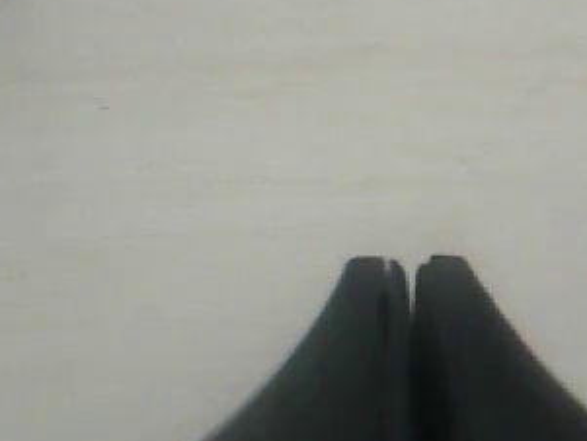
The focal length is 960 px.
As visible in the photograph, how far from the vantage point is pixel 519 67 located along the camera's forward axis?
55.2cm

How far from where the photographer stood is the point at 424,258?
0.426 meters

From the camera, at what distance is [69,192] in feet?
1.605

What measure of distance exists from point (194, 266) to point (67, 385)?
0.075 meters

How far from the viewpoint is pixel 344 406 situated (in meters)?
0.081

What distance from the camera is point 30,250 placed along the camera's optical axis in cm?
45.6

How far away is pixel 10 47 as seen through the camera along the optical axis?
61.7 centimetres

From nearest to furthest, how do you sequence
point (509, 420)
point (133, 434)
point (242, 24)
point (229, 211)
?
1. point (509, 420)
2. point (133, 434)
3. point (229, 211)
4. point (242, 24)

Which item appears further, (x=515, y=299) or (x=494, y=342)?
(x=515, y=299)

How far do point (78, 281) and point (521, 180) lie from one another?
210 mm

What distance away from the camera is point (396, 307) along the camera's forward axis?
0.330 feet

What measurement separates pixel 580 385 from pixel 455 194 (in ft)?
0.421

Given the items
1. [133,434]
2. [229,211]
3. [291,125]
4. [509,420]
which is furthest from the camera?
[291,125]

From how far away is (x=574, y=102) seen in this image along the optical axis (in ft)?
1.696

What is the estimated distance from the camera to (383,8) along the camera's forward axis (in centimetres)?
62.8

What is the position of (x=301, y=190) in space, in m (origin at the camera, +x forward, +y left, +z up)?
(0.475, -0.004, 0.015)

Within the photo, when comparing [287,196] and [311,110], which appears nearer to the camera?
[287,196]

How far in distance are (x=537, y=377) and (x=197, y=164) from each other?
42.1 cm

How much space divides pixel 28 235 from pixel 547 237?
0.779 feet

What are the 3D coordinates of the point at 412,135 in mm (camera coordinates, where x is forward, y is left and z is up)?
(504, -62, 44)

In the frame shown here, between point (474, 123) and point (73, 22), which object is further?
point (73, 22)

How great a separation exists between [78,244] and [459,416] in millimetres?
392

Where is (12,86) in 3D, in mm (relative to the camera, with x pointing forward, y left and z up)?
(576, 160, 78)
